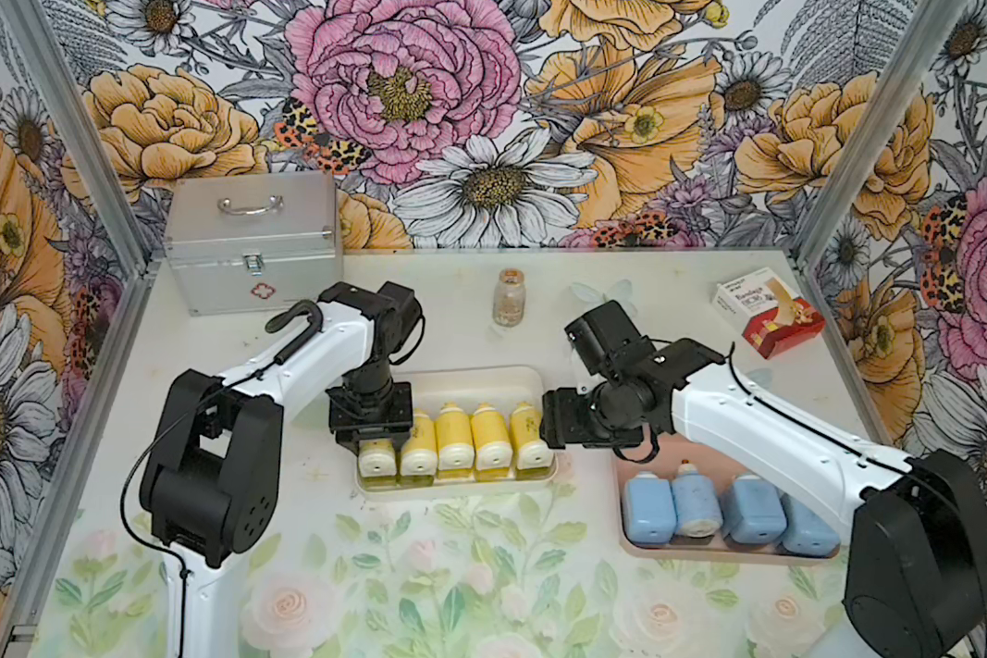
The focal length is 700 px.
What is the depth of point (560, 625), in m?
0.843
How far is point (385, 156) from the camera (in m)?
1.125
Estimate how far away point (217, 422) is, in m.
0.583
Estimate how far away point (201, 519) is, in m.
0.543
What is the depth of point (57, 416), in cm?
103.1
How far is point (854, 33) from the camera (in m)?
0.974
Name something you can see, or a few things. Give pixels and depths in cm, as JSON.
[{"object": "blue sharpener with white nozzle", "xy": [697, 507], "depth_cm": 84.6}, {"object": "red white cardboard box", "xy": [776, 321], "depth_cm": 109.4}, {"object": "small glass bottle brown cap", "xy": [509, 308], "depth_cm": 111.8}]
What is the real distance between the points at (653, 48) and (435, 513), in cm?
70.9
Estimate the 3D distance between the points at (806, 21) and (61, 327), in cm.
114.3
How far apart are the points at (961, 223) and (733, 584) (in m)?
0.549
